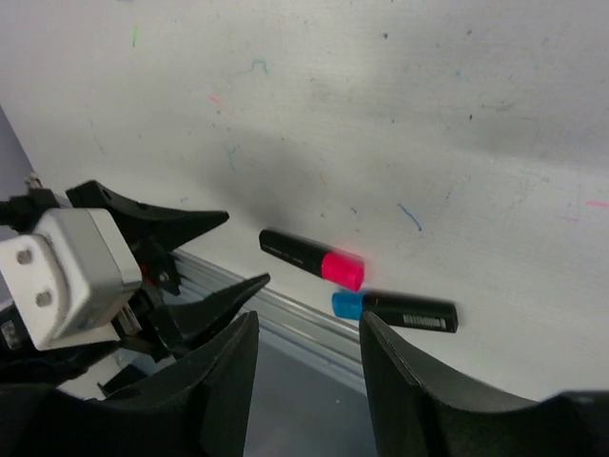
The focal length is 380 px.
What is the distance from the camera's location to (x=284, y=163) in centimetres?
30.1

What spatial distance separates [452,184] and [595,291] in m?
0.103

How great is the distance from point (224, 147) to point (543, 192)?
248 mm

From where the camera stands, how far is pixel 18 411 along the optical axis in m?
0.035

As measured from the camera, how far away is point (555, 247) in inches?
8.51

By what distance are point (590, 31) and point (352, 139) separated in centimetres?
13.5

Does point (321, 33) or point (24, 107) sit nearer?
point (321, 33)

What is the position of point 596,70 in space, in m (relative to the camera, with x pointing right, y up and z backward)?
(0.128, 0.074, -0.167)

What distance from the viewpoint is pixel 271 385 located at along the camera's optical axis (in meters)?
0.516

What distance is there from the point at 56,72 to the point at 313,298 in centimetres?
39.2

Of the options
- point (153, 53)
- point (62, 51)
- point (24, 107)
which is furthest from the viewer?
point (24, 107)

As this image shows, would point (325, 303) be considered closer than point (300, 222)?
No

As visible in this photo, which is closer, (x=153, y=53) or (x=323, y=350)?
(x=153, y=53)

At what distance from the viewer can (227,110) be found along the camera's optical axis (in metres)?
0.307

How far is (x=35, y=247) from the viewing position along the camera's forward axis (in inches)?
5.58

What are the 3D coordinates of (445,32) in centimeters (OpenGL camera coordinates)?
(6.9, 10.5, -19.2)

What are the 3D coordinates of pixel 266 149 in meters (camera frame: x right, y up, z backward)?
(-0.037, 0.069, -0.305)

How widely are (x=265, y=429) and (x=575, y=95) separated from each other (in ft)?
2.058

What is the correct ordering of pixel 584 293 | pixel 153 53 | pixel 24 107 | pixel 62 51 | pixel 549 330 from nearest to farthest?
pixel 584 293 → pixel 549 330 → pixel 153 53 → pixel 62 51 → pixel 24 107

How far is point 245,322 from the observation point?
0.128m

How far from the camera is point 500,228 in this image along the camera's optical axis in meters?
0.229

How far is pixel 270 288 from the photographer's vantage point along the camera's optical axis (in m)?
0.404
